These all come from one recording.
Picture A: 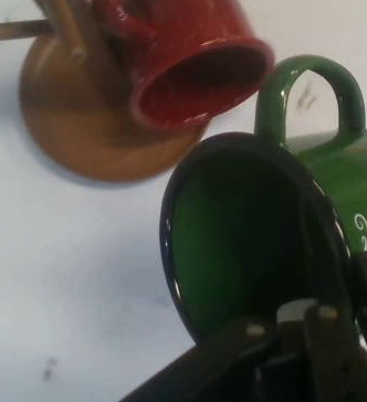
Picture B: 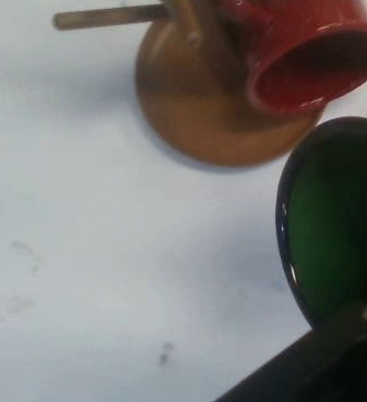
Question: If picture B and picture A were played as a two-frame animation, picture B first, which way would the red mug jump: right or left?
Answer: Left.

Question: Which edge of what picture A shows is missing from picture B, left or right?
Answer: Right.

